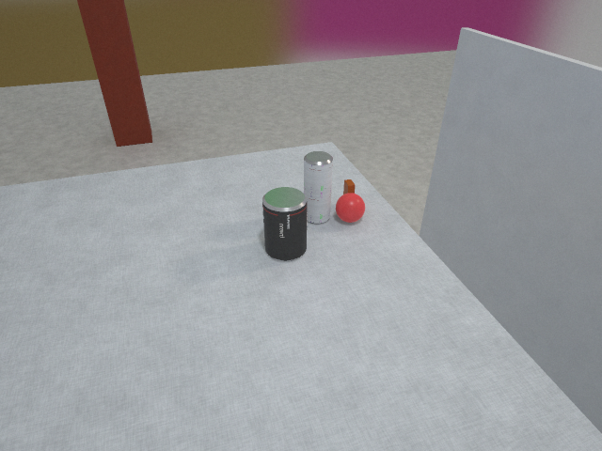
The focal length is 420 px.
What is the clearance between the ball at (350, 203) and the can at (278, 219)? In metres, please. approx. 0.089m
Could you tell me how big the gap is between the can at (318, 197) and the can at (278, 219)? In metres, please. approx. 0.054m
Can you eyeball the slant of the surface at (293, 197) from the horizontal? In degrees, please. approx. 0°
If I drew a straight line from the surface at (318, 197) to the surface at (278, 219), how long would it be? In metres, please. approx. 0.133m
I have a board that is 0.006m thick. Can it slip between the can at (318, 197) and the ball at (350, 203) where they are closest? yes
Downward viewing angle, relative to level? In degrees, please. approx. 35°
